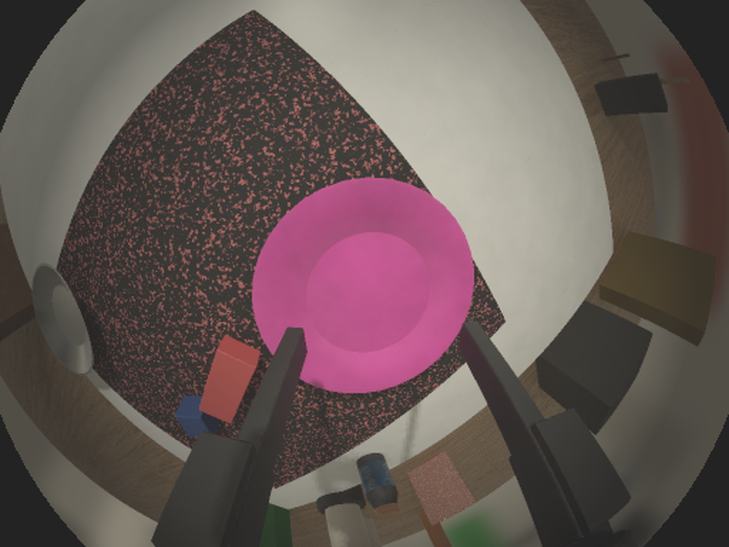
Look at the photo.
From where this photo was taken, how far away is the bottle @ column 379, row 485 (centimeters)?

~22.3 centimeters.

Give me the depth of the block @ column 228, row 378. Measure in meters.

~0.169 meters.

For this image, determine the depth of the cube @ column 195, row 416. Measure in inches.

~6.5 inches.

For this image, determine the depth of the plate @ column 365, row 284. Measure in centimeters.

~19.8 centimeters.

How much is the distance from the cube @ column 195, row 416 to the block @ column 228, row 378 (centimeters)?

~6.9 centimeters.

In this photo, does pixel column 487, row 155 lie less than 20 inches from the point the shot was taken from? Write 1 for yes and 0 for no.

1

